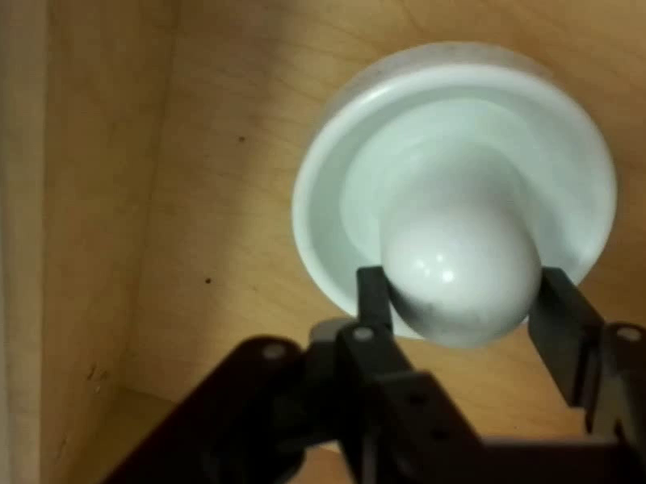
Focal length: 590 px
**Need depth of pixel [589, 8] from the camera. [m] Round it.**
0.20 m.

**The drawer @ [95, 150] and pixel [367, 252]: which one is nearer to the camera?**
The drawer @ [95, 150].

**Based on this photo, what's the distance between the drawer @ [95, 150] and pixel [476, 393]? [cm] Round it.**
23 cm.

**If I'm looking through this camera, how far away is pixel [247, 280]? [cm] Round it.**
29 cm.

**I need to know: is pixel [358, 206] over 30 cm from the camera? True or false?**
False.

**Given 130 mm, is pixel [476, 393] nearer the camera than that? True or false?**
False.

